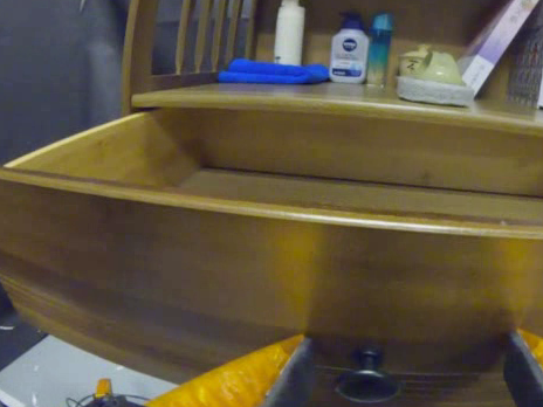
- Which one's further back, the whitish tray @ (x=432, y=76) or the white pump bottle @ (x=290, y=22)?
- the white pump bottle
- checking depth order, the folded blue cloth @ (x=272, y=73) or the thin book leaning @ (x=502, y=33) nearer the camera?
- the thin book leaning
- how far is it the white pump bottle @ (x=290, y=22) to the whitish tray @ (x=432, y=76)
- 32.8 cm
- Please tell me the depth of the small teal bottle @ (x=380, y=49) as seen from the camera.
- 55.1 cm
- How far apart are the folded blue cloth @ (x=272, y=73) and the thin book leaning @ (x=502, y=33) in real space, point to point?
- 32.3 cm
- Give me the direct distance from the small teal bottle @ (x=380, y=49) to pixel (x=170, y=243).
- 54.7 cm
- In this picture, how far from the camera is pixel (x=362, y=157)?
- 40.4 cm
